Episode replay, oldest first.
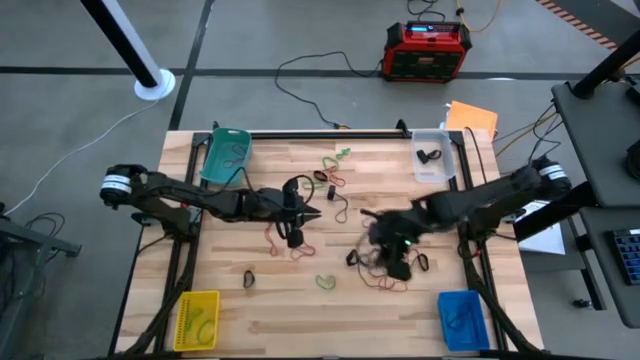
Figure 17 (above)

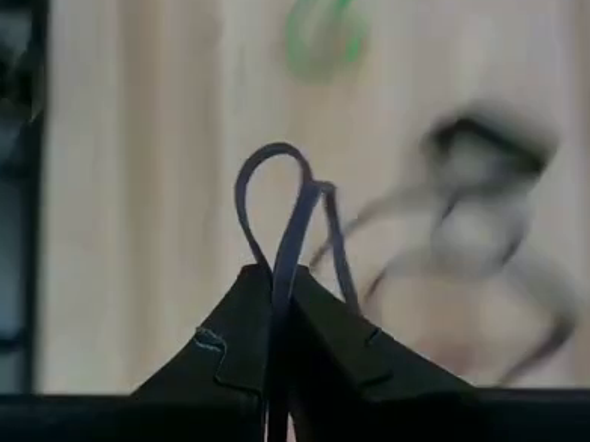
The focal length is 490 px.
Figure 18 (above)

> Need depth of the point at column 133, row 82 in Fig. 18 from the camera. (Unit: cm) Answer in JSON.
{"estimate_cm": 31.6}
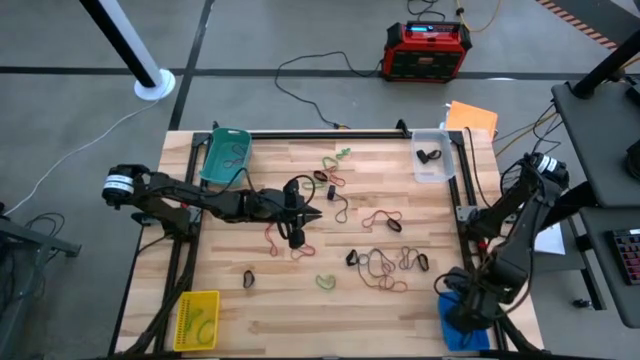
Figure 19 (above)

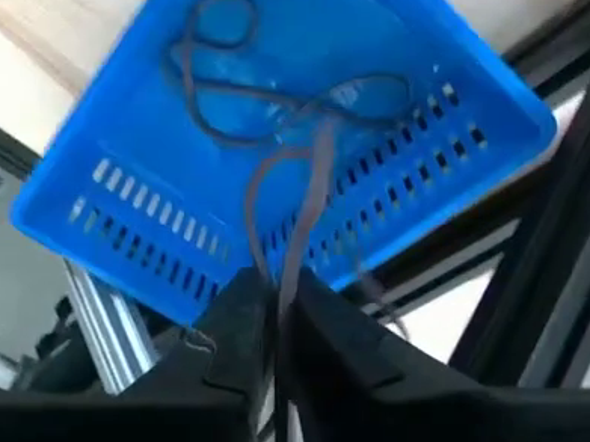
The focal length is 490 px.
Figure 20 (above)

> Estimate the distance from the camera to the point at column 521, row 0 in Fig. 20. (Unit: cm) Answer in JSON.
{"estimate_cm": 18.2}
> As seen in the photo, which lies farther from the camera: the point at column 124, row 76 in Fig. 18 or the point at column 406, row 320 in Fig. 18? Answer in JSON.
{"estimate": "point at column 124, row 76 in Fig. 18"}
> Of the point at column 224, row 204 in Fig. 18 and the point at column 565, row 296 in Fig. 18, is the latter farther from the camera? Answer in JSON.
{"estimate": false}
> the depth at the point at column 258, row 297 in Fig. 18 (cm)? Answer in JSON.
{"estimate_cm": 8.8}
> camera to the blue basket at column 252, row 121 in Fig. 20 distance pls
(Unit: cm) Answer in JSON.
{"estimate_cm": 21.1}
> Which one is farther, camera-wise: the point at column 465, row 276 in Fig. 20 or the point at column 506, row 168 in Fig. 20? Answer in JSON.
{"estimate": "point at column 465, row 276 in Fig. 20"}
